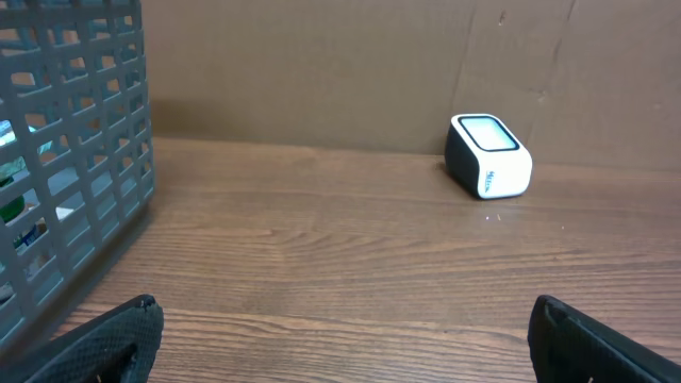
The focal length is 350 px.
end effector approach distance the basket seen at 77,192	167 millimetres.
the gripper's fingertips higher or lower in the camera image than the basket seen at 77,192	Lower.
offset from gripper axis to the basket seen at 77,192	Left 205 millimetres; down 44 millimetres.
